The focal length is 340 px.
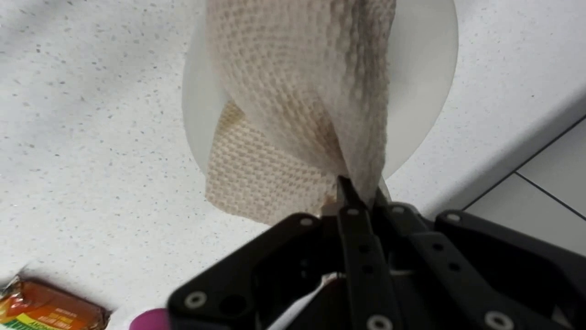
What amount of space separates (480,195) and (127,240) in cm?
51.2

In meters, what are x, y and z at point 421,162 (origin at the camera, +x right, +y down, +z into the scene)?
(0.163, -0.005, 0.434)

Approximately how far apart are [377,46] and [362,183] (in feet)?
0.183

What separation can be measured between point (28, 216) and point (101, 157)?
0.081 metres

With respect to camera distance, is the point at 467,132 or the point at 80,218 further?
the point at 467,132

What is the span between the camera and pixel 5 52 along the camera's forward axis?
8.20 inches

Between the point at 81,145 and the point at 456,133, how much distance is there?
1.337ft

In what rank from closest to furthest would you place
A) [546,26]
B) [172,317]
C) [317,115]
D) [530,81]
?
[172,317] → [317,115] → [546,26] → [530,81]

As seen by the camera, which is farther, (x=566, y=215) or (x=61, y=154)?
(x=566, y=215)

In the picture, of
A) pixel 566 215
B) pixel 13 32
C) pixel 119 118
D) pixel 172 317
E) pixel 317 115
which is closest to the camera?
pixel 172 317

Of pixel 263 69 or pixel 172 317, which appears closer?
pixel 172 317

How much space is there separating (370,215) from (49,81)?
0.229 meters

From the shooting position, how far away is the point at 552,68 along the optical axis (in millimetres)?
423

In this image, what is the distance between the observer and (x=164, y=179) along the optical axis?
306 mm

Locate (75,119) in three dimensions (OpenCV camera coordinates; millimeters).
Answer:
(-161, -34, 247)

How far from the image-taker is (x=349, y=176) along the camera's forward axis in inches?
5.98

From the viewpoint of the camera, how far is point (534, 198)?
1.655 feet

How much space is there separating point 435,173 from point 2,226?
47.0 centimetres

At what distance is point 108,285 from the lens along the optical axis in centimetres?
35.8

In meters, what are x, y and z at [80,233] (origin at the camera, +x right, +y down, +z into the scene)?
(-0.196, 0.062, 0.307)

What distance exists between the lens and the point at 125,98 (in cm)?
25.1

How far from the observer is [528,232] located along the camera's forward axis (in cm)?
48.6

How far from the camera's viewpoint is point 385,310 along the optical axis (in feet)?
0.239
